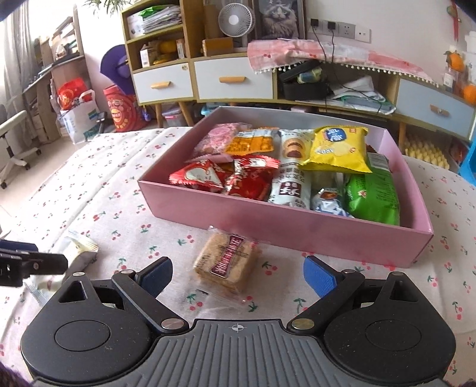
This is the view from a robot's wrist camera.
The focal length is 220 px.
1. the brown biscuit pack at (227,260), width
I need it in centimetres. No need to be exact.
Roughly 4 cm.
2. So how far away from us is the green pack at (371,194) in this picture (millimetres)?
About 153 mm from the camera.
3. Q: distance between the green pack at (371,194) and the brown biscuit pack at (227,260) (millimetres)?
~121 mm
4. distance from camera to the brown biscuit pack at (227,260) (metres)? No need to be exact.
Around 0.15 m.
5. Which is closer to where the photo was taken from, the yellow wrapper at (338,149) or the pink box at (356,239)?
The pink box.
